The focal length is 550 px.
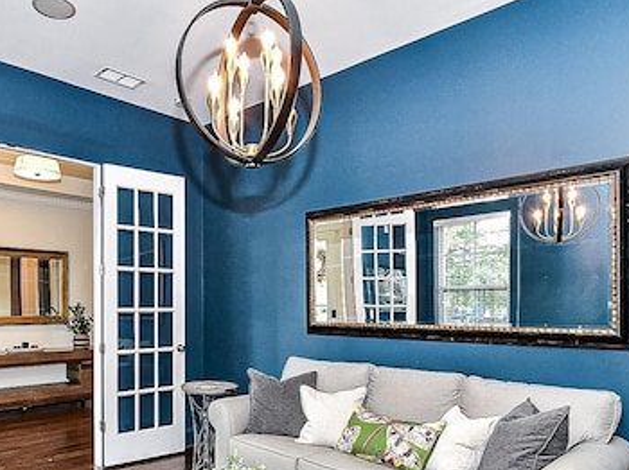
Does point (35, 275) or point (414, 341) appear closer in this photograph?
point (414, 341)

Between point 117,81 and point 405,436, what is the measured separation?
3276 mm

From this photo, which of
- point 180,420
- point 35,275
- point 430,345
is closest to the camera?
point 430,345

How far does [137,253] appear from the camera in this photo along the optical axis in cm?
445

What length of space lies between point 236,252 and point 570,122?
267cm

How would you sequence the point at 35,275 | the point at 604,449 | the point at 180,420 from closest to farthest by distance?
1. the point at 604,449
2. the point at 180,420
3. the point at 35,275

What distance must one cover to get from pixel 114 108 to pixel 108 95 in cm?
11

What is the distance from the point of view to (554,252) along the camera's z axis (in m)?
3.15

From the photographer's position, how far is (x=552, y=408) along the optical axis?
2.76m

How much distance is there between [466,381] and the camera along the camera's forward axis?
3.13m

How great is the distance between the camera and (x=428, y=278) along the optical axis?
11.8 ft

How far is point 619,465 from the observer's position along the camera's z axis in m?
2.48

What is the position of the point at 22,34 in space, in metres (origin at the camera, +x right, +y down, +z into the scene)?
(-1.87, -1.27, 3.44)

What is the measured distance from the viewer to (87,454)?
4.29m

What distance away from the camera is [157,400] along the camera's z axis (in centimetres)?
442

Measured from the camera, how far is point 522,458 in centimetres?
239

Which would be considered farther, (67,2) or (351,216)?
(351,216)

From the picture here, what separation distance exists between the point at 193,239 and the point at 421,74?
2412mm

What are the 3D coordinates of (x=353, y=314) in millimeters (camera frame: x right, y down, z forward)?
(255, 584, 3956)

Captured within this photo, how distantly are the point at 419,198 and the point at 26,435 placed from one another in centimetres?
425

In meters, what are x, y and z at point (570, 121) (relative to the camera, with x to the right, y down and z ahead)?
(1.29, -0.56, 3.24)

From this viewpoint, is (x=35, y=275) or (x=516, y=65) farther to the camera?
(x=35, y=275)

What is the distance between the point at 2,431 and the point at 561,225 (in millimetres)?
5155
